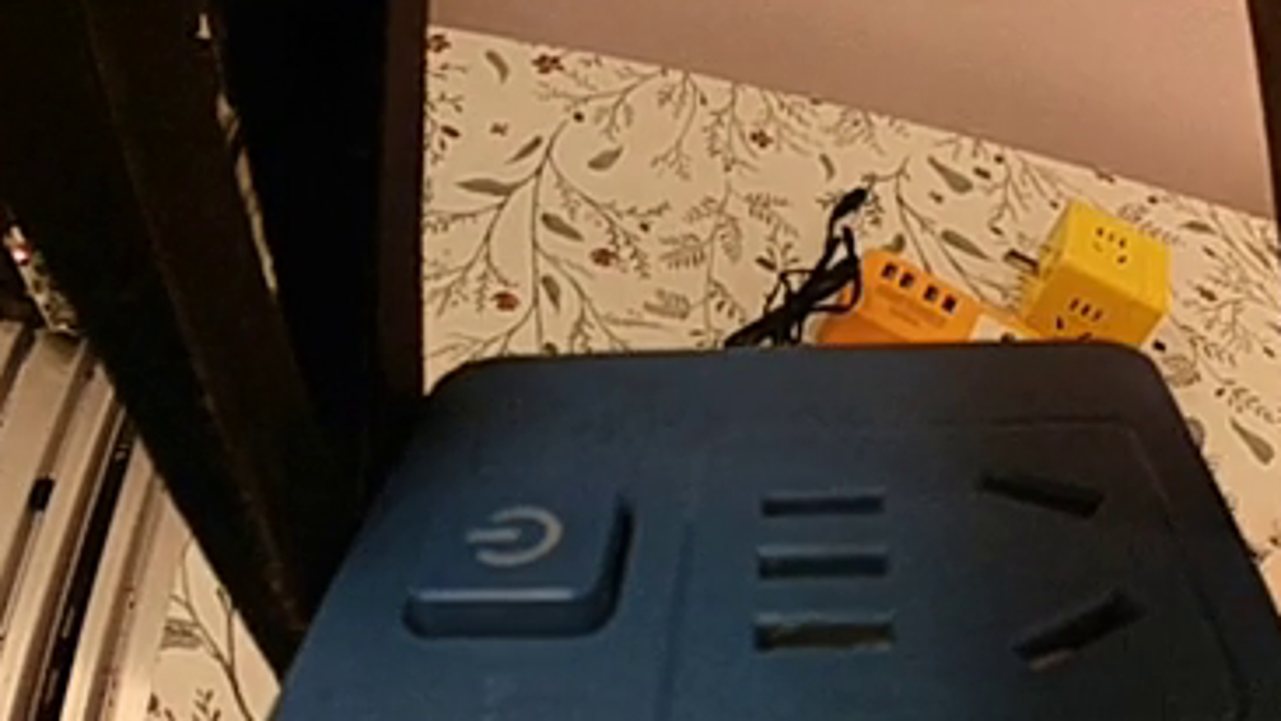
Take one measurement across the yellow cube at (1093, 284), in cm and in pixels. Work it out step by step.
Actual size ≈ 6.6 cm
Opposite edges: (1039, 257), (1161, 318)
Size in the image = √((1161 − 1039)² + (318 − 257)²) = 136 px
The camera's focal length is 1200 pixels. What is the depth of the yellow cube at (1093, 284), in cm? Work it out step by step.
Distance from the camera = focal length × actual size ÷ size in the image = 1200 × 6.6 ÷ 136 = 58.2 cm
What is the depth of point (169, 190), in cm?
6.0
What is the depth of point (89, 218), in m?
0.058
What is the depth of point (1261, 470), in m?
0.593
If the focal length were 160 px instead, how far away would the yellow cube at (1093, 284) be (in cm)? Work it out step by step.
Distance from the camera = focal length × actual size ÷ size in the image = 160 × 6.6 ÷ 136 = 7.8 cm
